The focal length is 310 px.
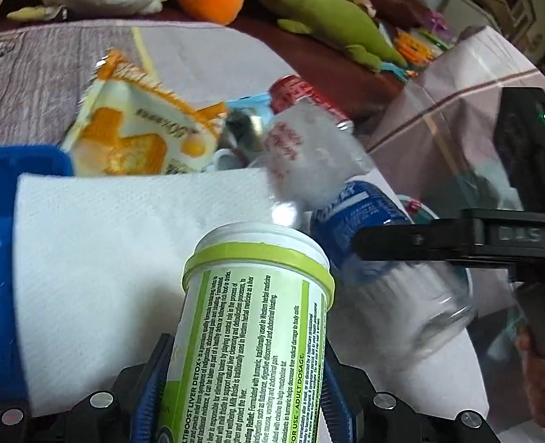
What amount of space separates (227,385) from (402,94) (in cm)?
67.5

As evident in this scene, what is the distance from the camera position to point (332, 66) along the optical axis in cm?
80.2

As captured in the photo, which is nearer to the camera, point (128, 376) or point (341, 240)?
point (128, 376)

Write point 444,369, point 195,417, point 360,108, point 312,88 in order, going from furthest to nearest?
point 360,108 → point 312,88 → point 444,369 → point 195,417

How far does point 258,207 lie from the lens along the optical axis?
16.6 cm

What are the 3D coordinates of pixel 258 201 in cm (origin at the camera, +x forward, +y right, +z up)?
(16.7, -0.7, 1.1)

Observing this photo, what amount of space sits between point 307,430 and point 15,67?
1.430 ft

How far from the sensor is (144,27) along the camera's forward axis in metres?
0.392

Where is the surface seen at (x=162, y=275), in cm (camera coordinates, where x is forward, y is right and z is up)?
(13.2, -4.9, -2.4)

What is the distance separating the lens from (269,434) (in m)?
0.066

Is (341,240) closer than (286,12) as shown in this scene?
Yes

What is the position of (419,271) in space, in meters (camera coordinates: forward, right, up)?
(0.160, 0.083, -0.026)

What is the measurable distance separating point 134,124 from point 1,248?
4.79 inches

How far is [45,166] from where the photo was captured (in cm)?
14.8

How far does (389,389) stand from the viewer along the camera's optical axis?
211 millimetres

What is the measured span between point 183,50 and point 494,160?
57.2 centimetres

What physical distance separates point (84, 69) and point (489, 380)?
83.9 centimetres

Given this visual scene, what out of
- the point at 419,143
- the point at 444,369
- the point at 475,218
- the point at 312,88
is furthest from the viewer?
the point at 419,143

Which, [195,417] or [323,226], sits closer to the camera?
[195,417]

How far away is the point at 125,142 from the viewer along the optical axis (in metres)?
0.189

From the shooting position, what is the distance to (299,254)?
0.326 ft

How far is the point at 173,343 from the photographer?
0.091m

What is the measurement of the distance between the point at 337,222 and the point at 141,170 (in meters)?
0.133
